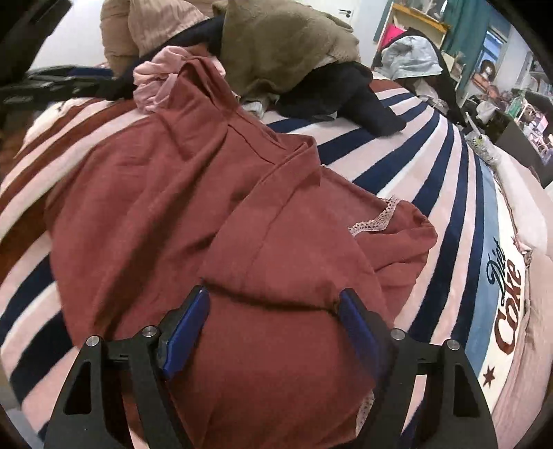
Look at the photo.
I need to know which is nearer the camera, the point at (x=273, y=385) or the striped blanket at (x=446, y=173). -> Comparing how far the point at (x=273, y=385) and the striped blanket at (x=446, y=173) are from the camera, the nearer is the point at (x=273, y=385).
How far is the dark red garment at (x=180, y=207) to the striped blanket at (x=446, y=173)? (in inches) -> The striped blanket at (x=446, y=173) lies at a distance from the dark red garment at (x=180, y=207) of about 18 inches.
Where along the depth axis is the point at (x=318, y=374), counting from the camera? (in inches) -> The range from the camera to the point at (x=318, y=374) is 4 inches.
